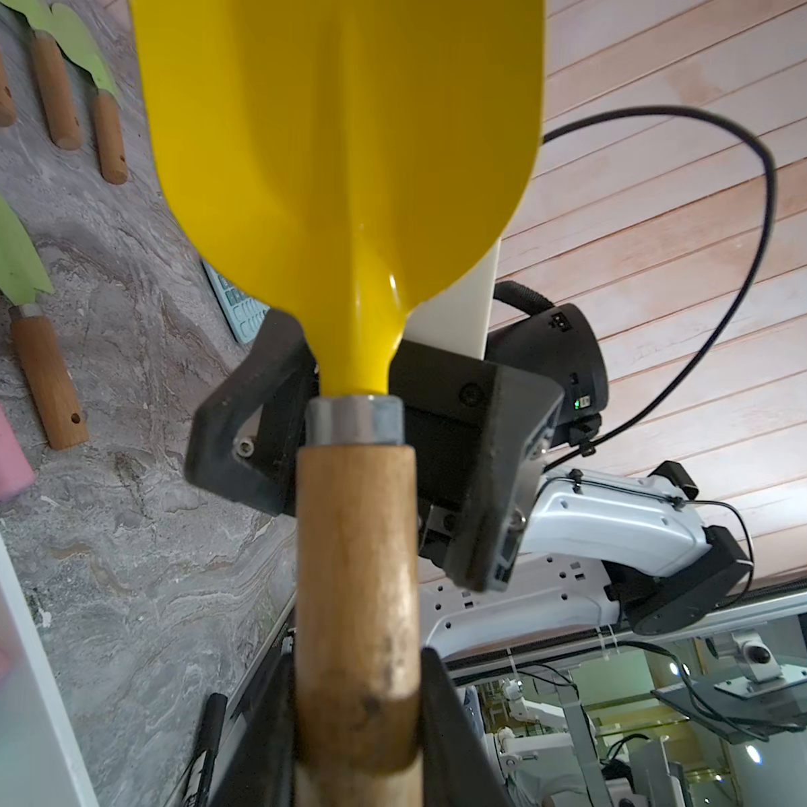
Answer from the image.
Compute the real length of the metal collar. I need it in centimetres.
1.7
